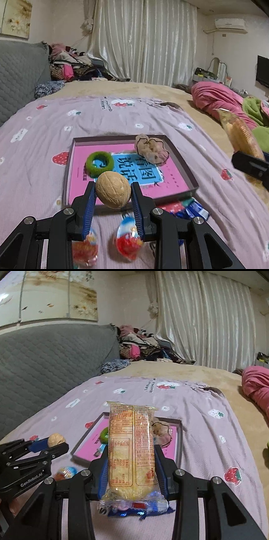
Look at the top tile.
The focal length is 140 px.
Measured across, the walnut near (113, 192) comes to 3 centimeters.
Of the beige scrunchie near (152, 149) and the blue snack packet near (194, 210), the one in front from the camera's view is the blue snack packet.
